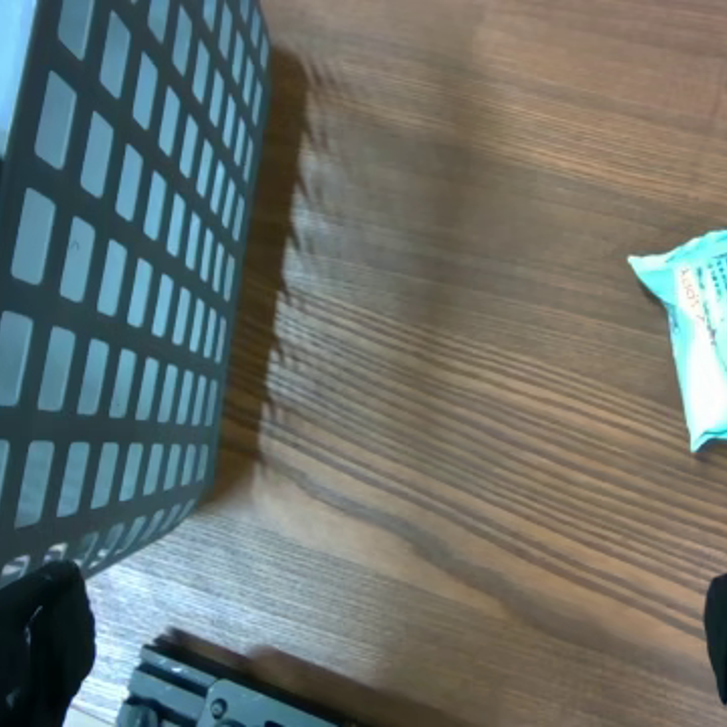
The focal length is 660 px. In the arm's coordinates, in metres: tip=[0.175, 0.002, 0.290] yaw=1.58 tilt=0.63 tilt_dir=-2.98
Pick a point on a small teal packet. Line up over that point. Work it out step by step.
Small teal packet: at (711, 281)
Where the gripper would land: (461, 503)
Gap right in the picture ≈ 0.140 m
Gap up in the picture ≈ 0.125 m
Picture right, in the arm's axes = (cos(yaw), sin(yaw)) = (cos(1.58), sin(1.58)) = (-0.009, 1.000)
Picture up, in the arm's axes = (-sin(yaw), cos(yaw)) = (-1.000, -0.009)
Move = gap right × picture right + gap up × picture up = 0.140 × (-0.009, 1.000) + 0.125 × (-1.000, -0.009) = (-0.126, 0.139) m
New position = tip + move = (0.175, 0.002) + (-0.126, 0.139) = (0.049, 0.141) m
Length of the move = √((-0.126)² + 0.139²) = 0.188 m
Lined up before the move (within 0.02 m)? 0.188 ≥ 0.02, so no
